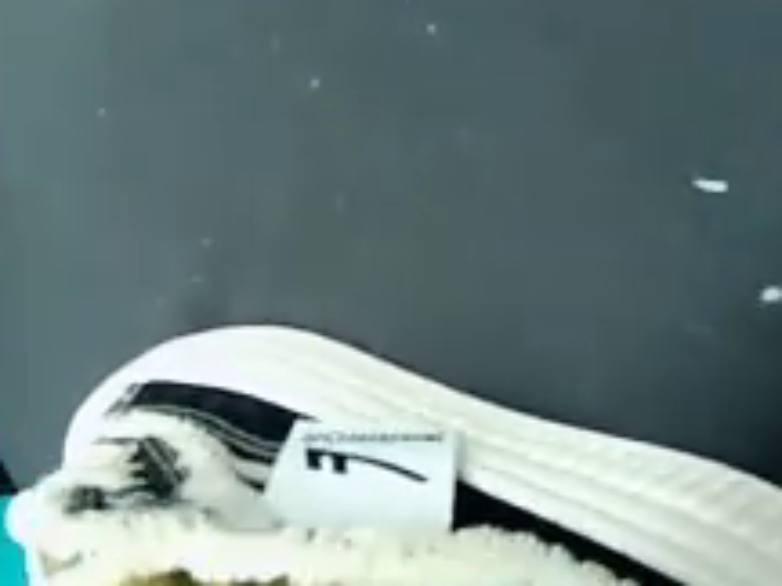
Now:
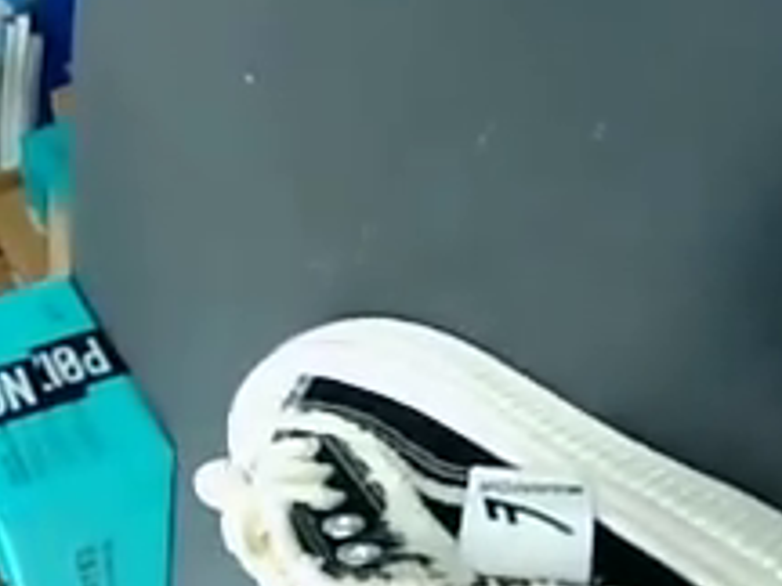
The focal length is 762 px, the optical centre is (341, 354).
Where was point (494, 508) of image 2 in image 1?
[317, 458]
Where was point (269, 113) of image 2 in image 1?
[122, 148]
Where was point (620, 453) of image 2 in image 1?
[493, 421]
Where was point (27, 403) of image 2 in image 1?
out of view
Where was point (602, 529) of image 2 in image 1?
[468, 489]
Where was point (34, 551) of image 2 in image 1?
out of view
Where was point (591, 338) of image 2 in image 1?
[451, 285]
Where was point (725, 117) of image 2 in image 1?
out of view
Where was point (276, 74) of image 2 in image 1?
[128, 102]
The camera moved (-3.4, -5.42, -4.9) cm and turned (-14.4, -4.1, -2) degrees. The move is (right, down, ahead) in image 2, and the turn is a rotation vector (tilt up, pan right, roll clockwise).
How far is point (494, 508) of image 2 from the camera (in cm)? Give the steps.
In image 1: (317, 458)
Lens distortion: small
With the camera's turn undone = (317, 458) rotated by (14.4, 4.1, 2) degrees = (372, 265)
Parallax in y = 265 − 508 = -243 px
Pixels from centre = 265 − 354 = -89 px
Depth = (focal length × move down − pixels from centre × move ahead) ÷ parallax = (762 × (-5.42) − (-89) × (-4.9)) ÷ (-243) = (-4130.04 − 436.1) ÷ (-243) = -4566.14 ÷ (-243) = 18.8 cm
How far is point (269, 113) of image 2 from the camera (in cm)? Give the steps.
In image 1: (122, 148)
Lens distortion: too large to triangulate
Depth ≈ 31.9 cm
